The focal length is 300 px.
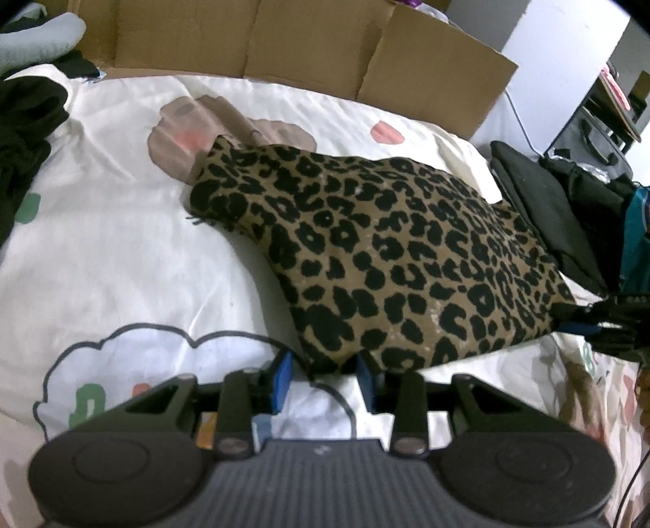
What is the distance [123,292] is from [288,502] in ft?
0.576

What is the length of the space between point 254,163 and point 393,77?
0.347m

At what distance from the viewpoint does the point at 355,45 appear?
1.227 ft

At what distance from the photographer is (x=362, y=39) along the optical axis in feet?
1.189

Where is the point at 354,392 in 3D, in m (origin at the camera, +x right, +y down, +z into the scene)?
(0.018, 0.062, 0.169)

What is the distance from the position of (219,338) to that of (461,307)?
16.6 cm

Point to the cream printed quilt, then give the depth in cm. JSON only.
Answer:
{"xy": [114, 260], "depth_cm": 17.2}

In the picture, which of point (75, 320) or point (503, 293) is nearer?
point (75, 320)

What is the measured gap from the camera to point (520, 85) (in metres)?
0.383

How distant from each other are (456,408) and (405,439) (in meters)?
0.030

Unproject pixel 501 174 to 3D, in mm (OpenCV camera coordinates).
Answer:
(303, -192, 421)

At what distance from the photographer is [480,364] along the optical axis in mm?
204

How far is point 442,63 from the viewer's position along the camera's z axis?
1.211ft

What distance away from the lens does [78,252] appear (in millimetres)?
163

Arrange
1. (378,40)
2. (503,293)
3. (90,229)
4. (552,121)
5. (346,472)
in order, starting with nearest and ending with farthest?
(346,472) → (90,229) → (503,293) → (378,40) → (552,121)

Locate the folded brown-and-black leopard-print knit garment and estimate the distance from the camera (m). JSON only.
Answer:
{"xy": [398, 260], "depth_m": 0.208}

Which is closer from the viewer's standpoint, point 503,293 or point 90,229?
point 90,229

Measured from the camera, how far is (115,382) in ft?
0.430

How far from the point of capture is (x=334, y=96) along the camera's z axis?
458 mm
